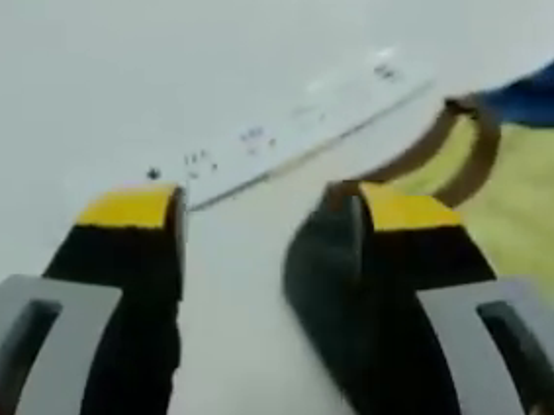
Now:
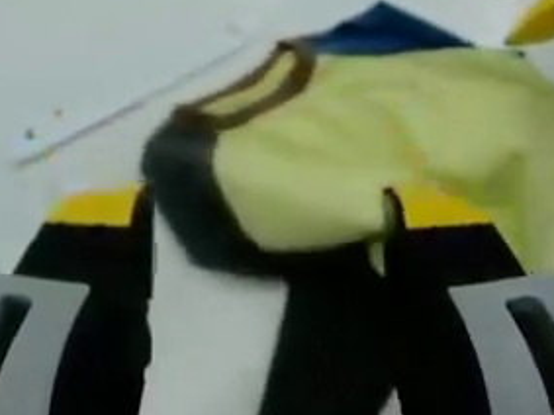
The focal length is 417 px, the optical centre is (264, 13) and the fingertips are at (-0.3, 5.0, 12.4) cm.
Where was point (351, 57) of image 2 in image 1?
[539, 130]
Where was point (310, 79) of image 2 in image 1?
[496, 157]
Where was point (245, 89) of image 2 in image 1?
[420, 165]
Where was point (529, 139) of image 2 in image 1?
out of view
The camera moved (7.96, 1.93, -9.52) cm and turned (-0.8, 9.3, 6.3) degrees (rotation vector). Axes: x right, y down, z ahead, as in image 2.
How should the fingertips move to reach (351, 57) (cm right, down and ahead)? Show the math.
In image 1: (539, 130)
Lens distortion: too large to triangulate
Depth by eye ≈ 35.4 cm
Right of the camera = (x − centre x) × depth ÷ focal length = (351 − 264) × 35.4 ÷ 417 = 7.4 cm
Down from the camera = (y − centre y) × depth ÷ focal length = (57 − 13) × 35.4 ÷ 417 = 3.7 cm
Offset = (right, down, depth) − fingertips = (7.4, 3.7, 35.4) − (-0.3, 5.0, 12.4) = (7.7, -1.3, 23.0) cm
Would closing now pinch that exact spot? no
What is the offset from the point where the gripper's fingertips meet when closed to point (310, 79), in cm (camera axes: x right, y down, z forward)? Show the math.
In image 1: (496, 157)
Lens distortion: too large to triangulate
Depth by eye ≈ 33.2 cm
Right of the camera = (x − centre x) × depth ÷ focal length = (310 − 264) × 33.2 ÷ 417 = 3.7 cm
Down from the camera = (y − centre y) × depth ÷ focal length = (79 − 13) × 33.2 ÷ 417 = 5.3 cm
Offset = (right, down, depth) − fingertips = (3.7, 5.3, 33.2) − (-0.3, 5.0, 12.4) = (4.0, 0.3, 20.8) cm
Would closing now pinch that exact spot? no
